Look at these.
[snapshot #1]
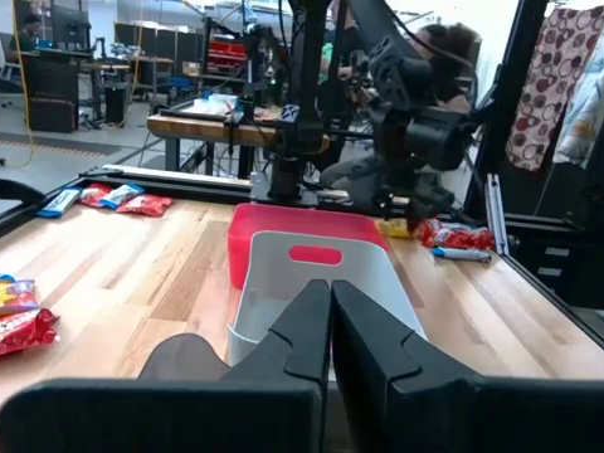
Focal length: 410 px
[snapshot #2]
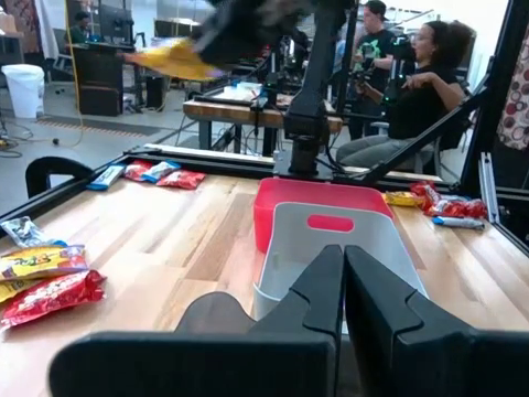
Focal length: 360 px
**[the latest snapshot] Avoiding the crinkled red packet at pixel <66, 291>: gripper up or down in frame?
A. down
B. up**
B

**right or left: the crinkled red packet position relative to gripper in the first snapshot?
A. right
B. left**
B

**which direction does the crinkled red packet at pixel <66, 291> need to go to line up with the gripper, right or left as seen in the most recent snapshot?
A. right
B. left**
A

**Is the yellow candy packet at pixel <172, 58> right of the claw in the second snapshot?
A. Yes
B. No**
B

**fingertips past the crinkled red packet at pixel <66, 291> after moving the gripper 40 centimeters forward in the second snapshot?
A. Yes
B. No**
A

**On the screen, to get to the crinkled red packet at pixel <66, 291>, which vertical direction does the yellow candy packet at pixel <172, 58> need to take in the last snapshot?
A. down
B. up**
A

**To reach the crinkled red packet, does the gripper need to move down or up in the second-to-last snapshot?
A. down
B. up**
A

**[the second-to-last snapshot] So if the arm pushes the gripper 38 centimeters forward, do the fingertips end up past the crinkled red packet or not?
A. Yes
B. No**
A

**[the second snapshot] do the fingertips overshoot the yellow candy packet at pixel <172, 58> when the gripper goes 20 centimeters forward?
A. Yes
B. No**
B

